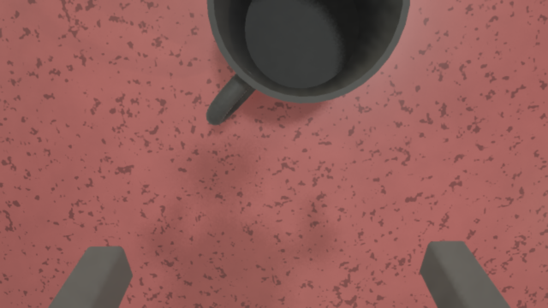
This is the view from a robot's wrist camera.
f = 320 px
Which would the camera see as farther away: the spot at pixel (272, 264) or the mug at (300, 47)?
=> The spot at pixel (272, 264)
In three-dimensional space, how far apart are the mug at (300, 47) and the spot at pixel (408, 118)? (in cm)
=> 10 centimetres
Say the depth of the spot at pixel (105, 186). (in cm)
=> 27 centimetres
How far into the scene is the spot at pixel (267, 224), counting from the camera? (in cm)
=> 27 centimetres
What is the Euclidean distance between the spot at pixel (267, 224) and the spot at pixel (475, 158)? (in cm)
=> 17 centimetres
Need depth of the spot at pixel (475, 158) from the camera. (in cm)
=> 24 centimetres
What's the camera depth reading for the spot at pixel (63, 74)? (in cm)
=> 25 centimetres
